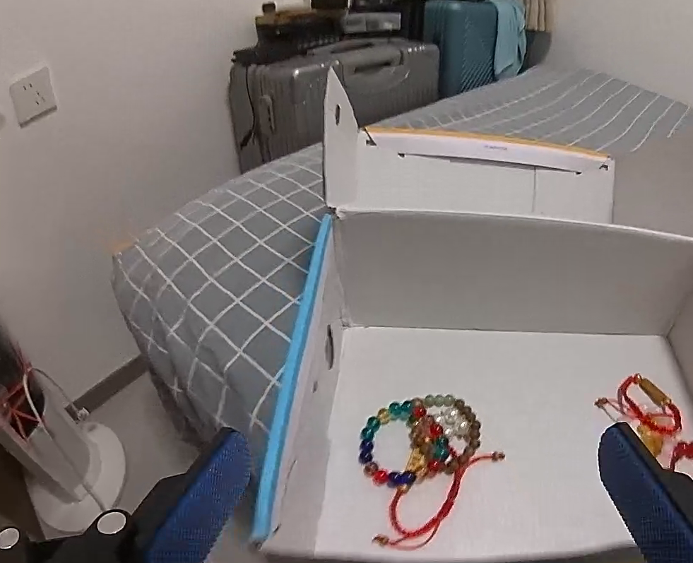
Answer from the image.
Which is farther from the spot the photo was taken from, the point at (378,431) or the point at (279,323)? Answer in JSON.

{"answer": "point at (279,323)"}

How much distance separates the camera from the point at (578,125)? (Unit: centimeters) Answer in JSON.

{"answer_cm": 84.0}

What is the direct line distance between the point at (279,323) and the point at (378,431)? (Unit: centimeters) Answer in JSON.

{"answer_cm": 14.3}

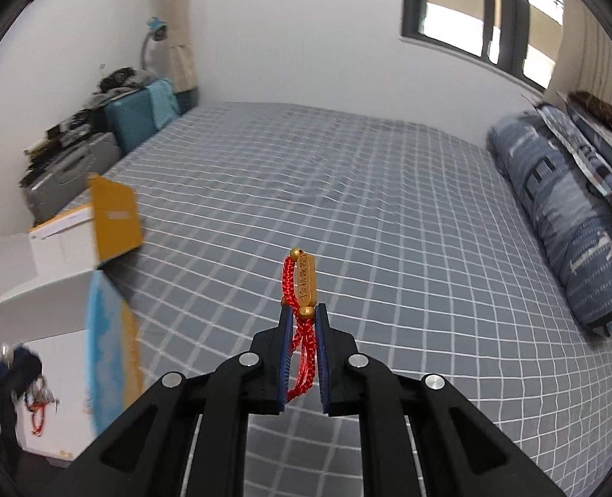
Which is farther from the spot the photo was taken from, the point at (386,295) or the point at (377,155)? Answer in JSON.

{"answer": "point at (377,155)"}

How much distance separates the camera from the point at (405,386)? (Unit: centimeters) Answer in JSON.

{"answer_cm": 6.4}

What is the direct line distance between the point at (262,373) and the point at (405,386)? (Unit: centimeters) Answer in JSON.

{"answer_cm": 4.5}

